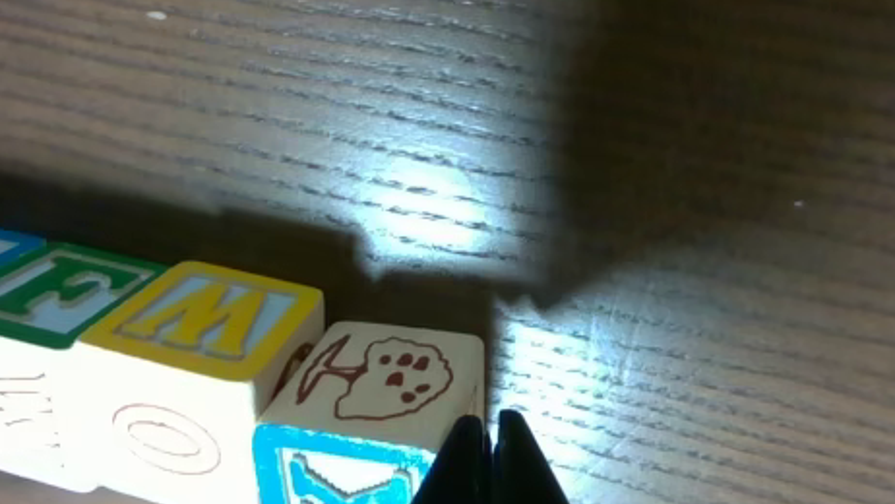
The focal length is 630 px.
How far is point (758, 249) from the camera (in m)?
0.098
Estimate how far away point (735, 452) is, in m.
0.114
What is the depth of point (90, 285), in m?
0.114
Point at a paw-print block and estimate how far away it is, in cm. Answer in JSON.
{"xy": [382, 386], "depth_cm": 10.2}
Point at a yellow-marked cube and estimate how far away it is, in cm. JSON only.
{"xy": [167, 380], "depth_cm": 9.6}
